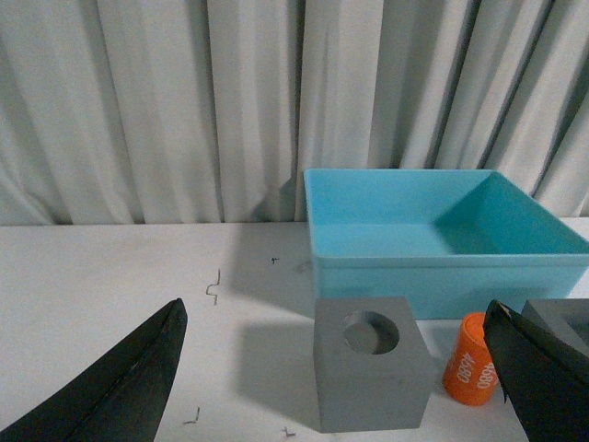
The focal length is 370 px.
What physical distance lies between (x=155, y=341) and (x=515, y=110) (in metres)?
0.63

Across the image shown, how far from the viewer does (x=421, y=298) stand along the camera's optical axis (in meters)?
0.42

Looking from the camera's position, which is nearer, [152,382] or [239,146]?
[152,382]

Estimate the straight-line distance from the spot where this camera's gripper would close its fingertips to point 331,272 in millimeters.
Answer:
293

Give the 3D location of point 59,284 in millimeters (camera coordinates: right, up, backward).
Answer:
(-323, -80, -501)

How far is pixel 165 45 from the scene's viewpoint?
472 millimetres

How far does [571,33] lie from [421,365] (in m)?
0.49

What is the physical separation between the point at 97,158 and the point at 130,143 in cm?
5.9

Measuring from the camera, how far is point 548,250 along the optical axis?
0.46 meters

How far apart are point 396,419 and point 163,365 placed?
0.30 m

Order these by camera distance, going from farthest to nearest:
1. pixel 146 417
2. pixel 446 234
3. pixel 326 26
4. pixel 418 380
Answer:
pixel 446 234 > pixel 326 26 > pixel 418 380 > pixel 146 417

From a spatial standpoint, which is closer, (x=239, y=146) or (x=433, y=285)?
(x=433, y=285)

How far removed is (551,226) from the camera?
1.518ft

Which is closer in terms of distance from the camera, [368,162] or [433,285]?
[433,285]

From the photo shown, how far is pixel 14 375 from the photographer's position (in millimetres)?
380

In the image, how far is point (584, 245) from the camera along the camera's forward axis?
1.360 feet

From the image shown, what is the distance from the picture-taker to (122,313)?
45.7 cm

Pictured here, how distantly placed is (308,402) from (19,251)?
505 mm

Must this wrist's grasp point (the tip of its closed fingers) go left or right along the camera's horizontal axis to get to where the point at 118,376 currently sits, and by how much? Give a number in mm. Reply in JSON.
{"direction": "left", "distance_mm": 43}

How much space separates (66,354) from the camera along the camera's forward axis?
40.3 centimetres

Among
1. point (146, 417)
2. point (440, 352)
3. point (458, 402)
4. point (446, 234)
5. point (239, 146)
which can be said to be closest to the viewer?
point (146, 417)

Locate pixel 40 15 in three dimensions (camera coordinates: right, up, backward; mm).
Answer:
(-311, 258, -445)

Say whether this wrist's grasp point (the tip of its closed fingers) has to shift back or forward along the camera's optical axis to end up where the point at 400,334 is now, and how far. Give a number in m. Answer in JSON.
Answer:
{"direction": "forward", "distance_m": 0.219}

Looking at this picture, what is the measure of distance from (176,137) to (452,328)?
1.501 feet

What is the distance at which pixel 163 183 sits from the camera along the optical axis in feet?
1.93

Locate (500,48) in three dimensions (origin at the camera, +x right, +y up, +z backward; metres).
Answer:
(0.280, 0.242, -0.494)

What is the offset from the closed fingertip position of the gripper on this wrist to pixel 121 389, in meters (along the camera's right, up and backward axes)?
(-0.042, -0.010, 0.032)
